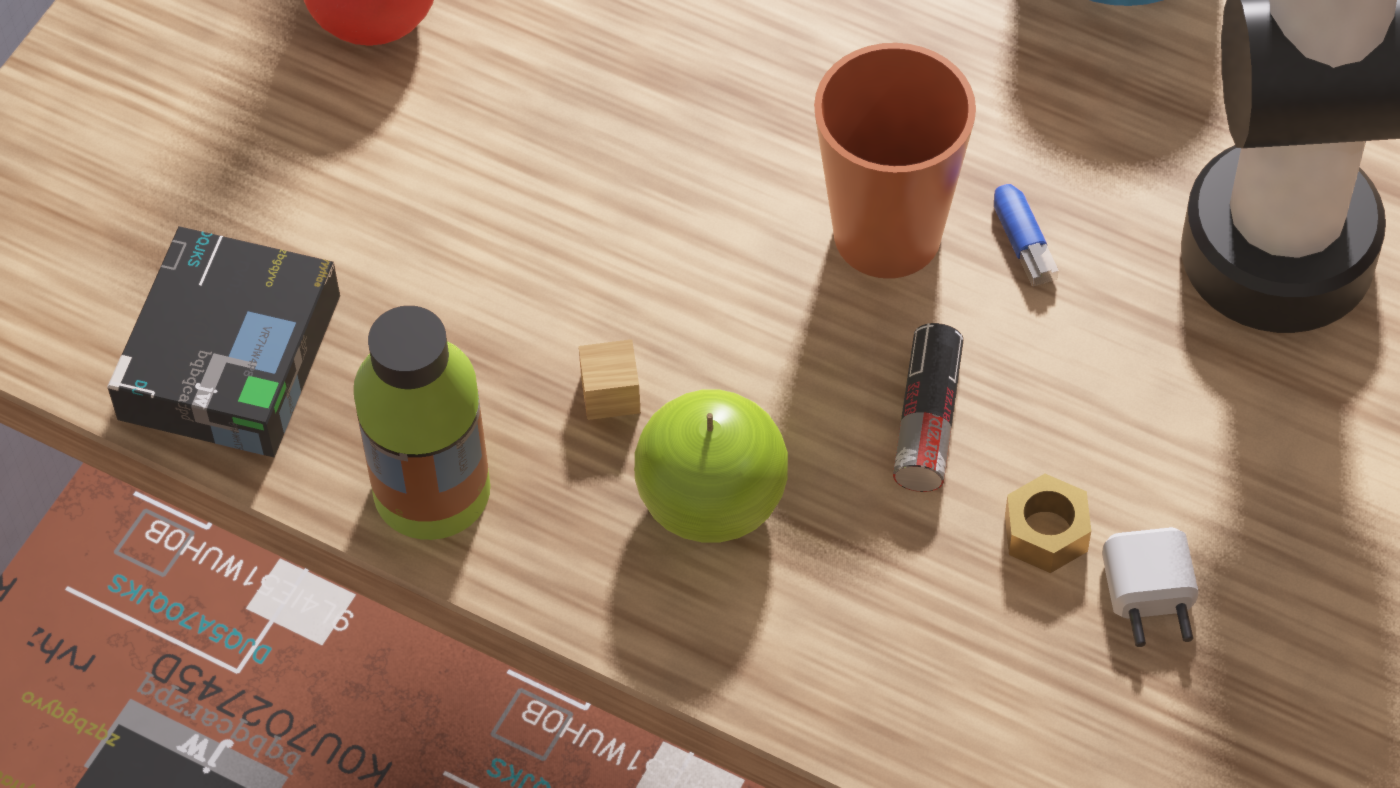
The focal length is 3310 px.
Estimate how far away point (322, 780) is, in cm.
224.1
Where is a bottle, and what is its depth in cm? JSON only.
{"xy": [421, 426], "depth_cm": 127.9}
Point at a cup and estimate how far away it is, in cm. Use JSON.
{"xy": [892, 128], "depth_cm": 140.2}
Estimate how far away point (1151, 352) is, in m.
1.392
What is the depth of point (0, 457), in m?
2.254
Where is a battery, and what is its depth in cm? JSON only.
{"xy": [928, 407], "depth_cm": 135.4}
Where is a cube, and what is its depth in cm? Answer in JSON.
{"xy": [609, 379], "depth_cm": 136.2}
